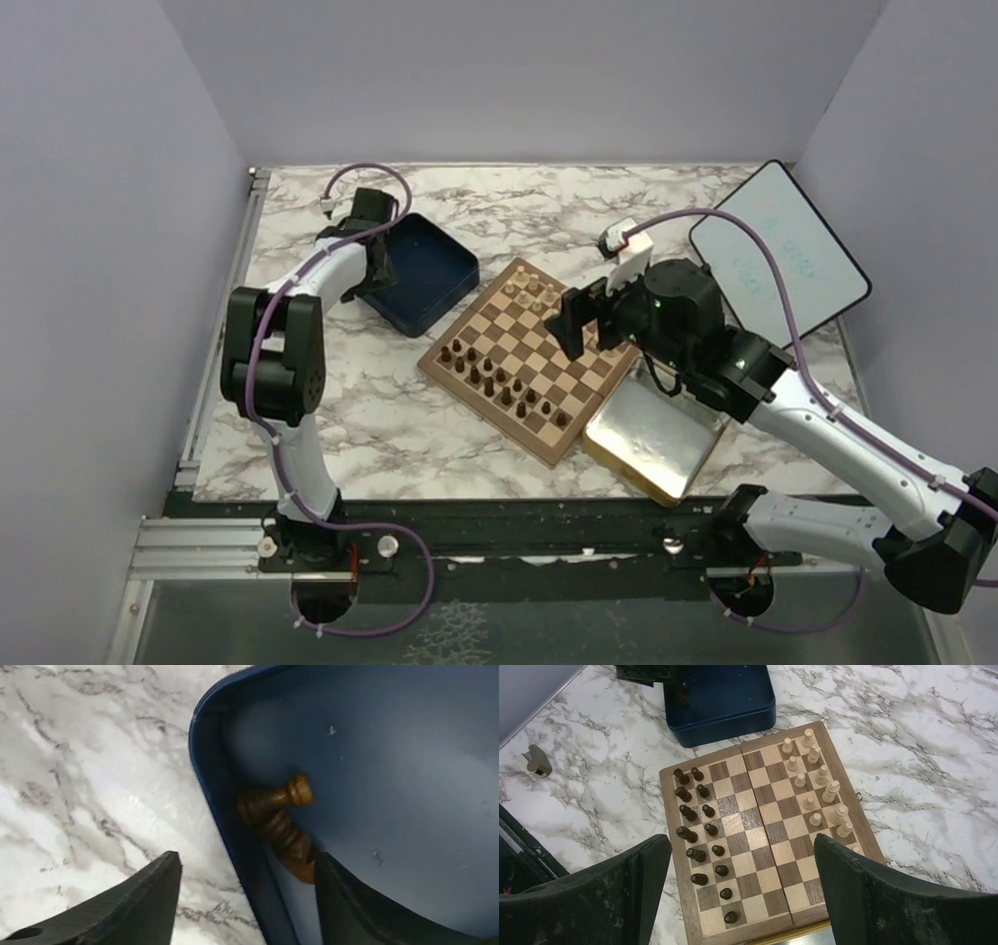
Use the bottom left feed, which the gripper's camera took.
Is the gripper more to the left than the dark blue box near 456,752 is? Reply YES or NO. Answer: YES
What's the depth to the dark blue box near 456,752? Answer: 16.6 centimeters
